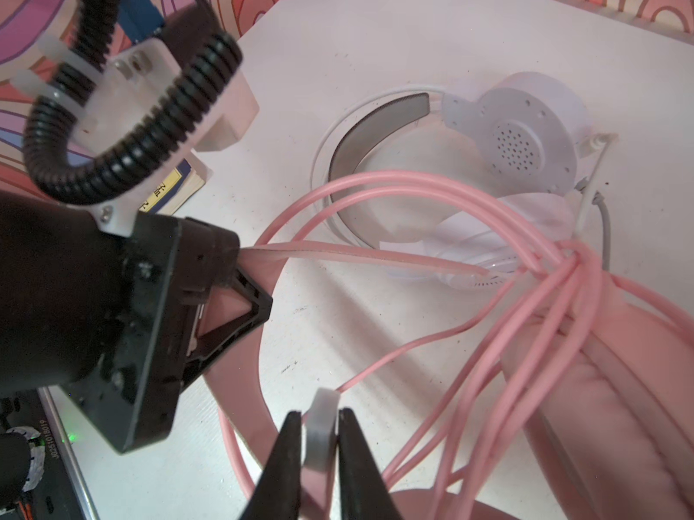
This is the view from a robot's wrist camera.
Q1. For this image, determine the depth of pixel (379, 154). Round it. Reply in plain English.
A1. It's 33 centimetres away.

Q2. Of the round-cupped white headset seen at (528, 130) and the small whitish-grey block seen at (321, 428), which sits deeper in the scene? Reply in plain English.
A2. The round-cupped white headset is further.

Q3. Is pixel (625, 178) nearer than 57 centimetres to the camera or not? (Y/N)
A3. Y

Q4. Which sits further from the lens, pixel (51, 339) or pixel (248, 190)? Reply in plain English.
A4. I'd go with pixel (248, 190).

